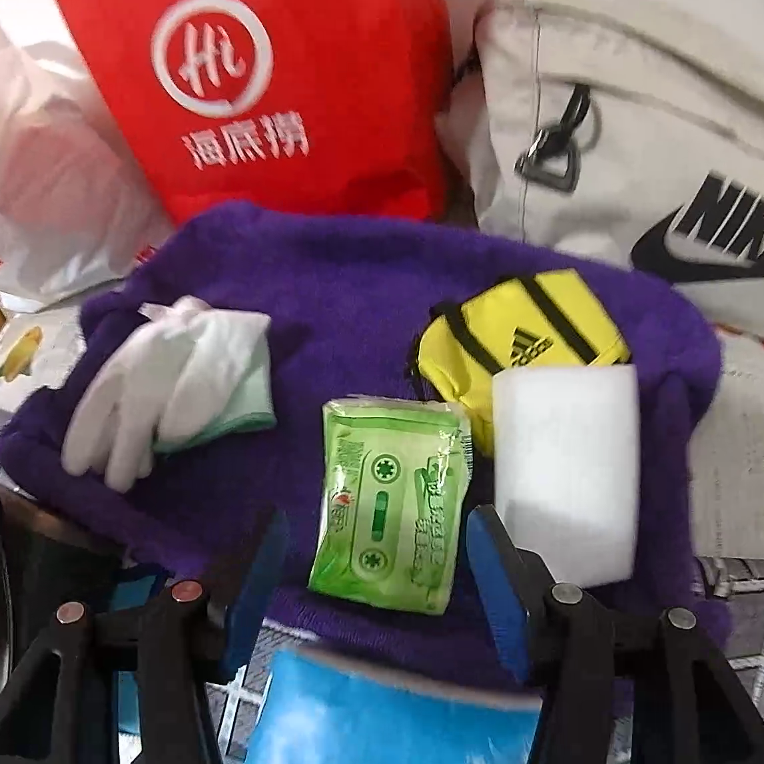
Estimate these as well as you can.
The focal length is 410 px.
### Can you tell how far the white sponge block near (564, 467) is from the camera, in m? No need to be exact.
0.13 m.

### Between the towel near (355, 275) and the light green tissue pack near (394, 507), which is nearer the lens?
The light green tissue pack.

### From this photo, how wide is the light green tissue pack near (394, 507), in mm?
48 mm.

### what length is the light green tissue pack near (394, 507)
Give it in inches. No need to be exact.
3 in.

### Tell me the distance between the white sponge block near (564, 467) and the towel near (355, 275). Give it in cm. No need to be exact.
17 cm.

